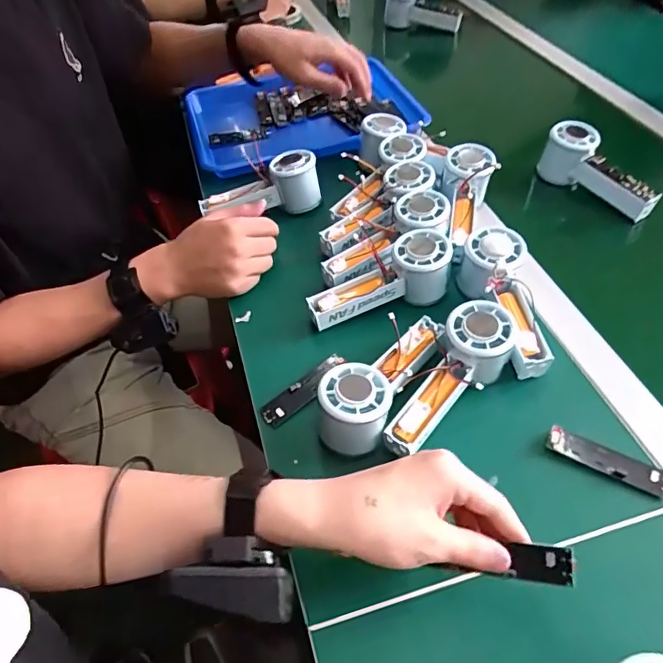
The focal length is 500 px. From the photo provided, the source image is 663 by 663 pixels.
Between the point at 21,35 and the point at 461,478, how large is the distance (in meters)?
0.622

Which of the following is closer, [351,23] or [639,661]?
[639,661]

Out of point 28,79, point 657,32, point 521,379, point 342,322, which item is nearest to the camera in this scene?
point 521,379

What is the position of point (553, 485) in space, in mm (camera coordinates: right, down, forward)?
(175, 123, 402)

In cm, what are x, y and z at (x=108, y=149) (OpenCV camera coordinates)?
(-30.8, -24.9, 68.8)

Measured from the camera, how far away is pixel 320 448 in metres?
0.447

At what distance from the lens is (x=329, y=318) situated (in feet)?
1.644

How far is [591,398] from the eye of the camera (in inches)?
17.33

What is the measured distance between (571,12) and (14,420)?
1.474 meters

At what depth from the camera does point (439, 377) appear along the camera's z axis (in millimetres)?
430

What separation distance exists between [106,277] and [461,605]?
44.9cm

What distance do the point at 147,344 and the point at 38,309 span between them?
0.115 meters

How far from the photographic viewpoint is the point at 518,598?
34.2 cm

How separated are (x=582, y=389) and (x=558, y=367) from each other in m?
0.028

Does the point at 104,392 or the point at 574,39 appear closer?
the point at 104,392

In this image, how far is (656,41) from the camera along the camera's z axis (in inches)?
49.55

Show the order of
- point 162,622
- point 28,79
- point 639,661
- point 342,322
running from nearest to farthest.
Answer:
point 639,661
point 162,622
point 342,322
point 28,79

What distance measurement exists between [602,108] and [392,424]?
138.5cm

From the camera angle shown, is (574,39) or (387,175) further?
(574,39)

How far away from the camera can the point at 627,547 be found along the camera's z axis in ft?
1.223

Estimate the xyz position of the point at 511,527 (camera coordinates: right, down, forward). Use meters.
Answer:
(0.111, 0.122, 0.313)

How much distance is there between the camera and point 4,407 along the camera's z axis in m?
0.674

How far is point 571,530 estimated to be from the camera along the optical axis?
0.379 m
